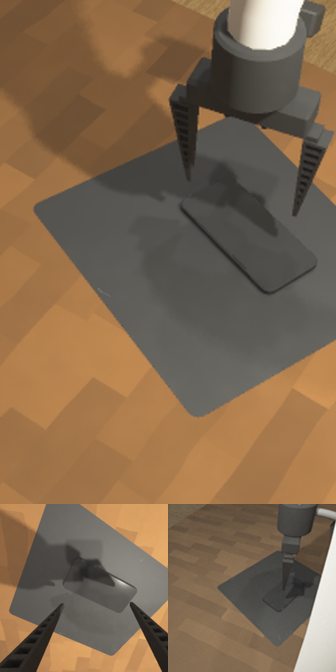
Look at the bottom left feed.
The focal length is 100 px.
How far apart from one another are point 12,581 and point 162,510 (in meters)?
0.300

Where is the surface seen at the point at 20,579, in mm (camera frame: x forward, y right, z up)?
(221, -126, 16)

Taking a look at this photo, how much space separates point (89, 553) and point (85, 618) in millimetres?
146

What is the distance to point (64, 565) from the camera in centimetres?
20.1

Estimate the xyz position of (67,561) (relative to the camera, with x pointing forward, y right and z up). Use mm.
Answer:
(197, -31, 50)

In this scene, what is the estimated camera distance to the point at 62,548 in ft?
0.622

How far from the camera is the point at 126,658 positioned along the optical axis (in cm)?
28.4

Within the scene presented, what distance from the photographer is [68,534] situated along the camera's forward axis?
180mm

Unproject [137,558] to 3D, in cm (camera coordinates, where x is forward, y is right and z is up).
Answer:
(18.2, 10.0, 5.5)

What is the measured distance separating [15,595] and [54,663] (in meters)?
0.228

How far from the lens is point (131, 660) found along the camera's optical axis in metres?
0.287

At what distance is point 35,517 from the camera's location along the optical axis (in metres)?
0.176

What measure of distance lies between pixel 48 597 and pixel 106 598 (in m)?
0.123

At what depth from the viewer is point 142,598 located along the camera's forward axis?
211 mm

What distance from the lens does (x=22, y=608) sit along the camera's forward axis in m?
0.247

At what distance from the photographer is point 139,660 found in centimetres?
28.4

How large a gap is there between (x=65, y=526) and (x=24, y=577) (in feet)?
0.415
